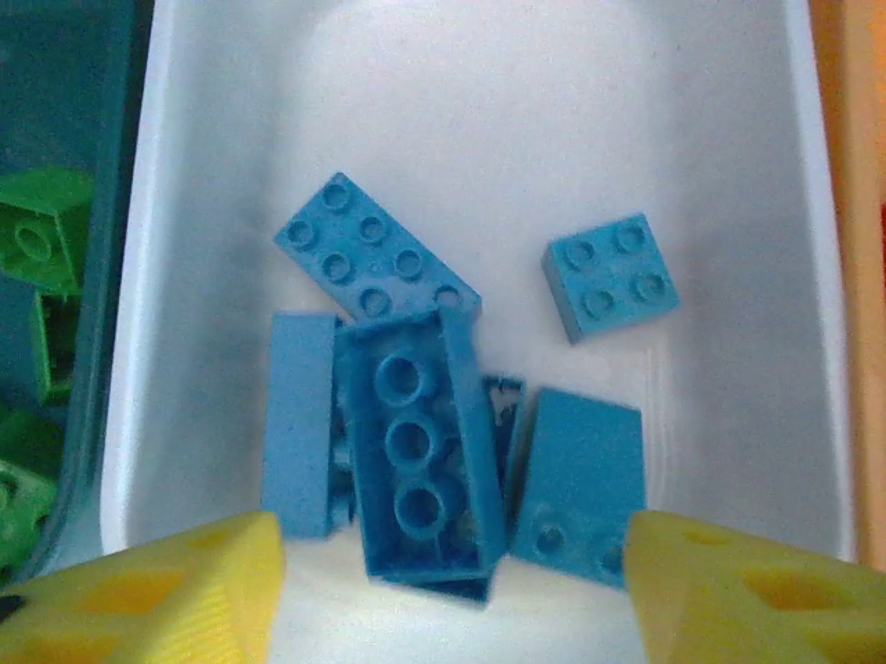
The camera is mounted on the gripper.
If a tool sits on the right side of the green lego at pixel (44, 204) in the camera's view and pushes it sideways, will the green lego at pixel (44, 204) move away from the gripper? yes
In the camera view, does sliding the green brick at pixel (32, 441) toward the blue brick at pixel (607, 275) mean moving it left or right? right
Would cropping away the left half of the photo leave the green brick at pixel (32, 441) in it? no
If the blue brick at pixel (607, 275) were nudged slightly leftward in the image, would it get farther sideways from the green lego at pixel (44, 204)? no
